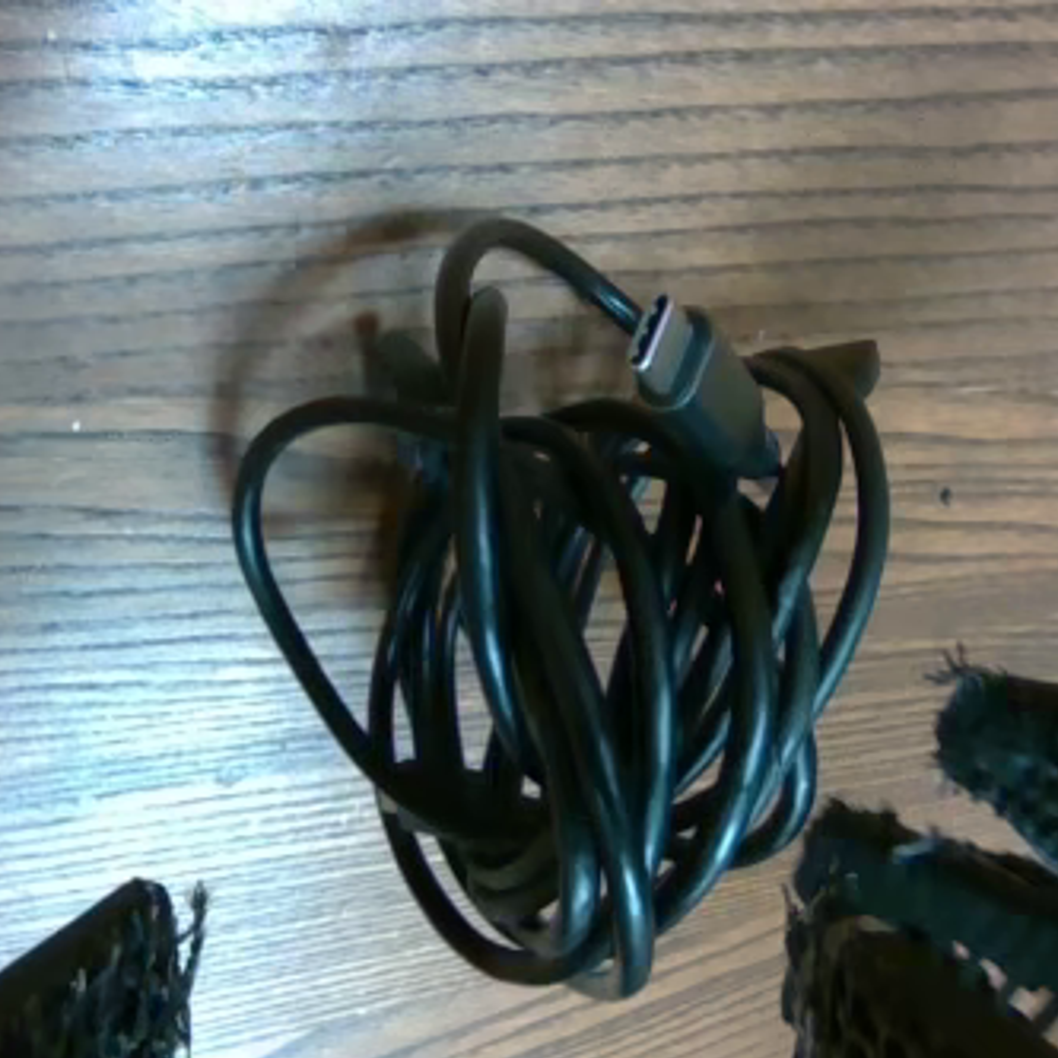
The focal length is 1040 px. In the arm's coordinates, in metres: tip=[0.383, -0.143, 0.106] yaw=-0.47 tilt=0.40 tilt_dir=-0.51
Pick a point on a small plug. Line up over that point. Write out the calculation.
Small plug: pixel (700, 386)
Spot straight below the gripper: (260, 503)
Error right in the image ≈ 0.048 m
Error up in the image ≈ 0.034 m
Image right, in the arm's axes = (cos(yaw), sin(yaw)) = (cos(-0.47), sin(-0.47)) = (0.892, -0.453)
Image up, in the arm's axes = (-sin(yaw), cos(yaw)) = (0.453, 0.892)
Move = error right · image right + error up · image up = 0.048 · (0.892, -0.453) + 0.034 · (0.453, 0.892) = (0.058, 0.009) m
Target = tip + move = (0.383, -0.143) + (0.058, 0.009) = (0.441, -0.134) m
Distance to move = √(0.058² + 0.009²) = 0.059 m
Lined up before moving (within 0.02 m)? 0.059 ≥ 0.02, so no
